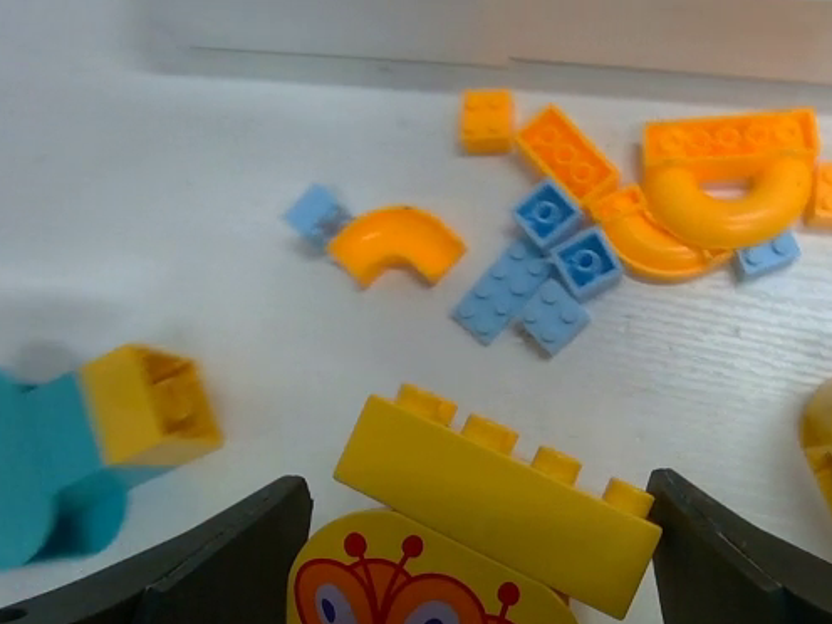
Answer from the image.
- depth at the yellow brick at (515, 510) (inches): 5
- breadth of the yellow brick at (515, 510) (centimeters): 2
